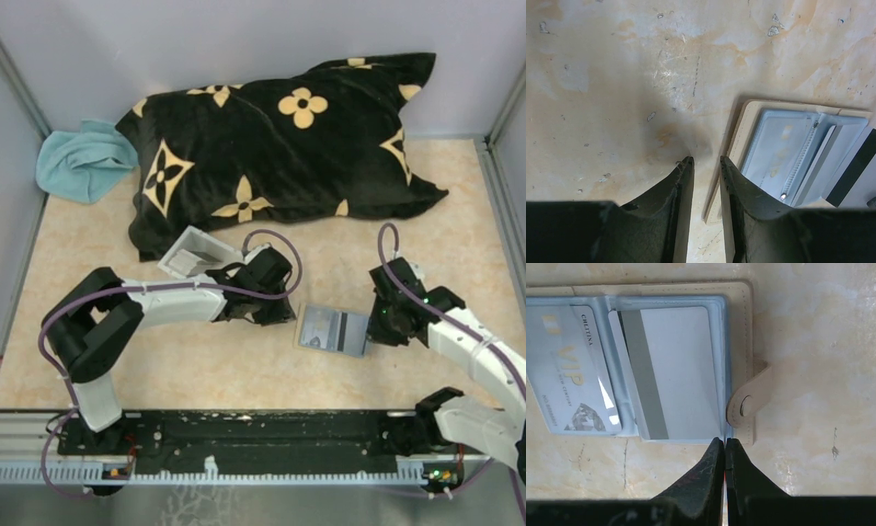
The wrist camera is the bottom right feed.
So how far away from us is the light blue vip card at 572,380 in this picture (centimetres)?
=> about 19.8 cm
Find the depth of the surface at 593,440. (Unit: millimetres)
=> about 237 mm
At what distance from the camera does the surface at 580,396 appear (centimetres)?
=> about 20.3 cm
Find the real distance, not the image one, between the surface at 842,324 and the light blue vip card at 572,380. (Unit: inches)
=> about 6.5 in
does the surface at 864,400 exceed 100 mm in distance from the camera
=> yes
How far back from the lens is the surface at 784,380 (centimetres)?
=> about 16.9 cm
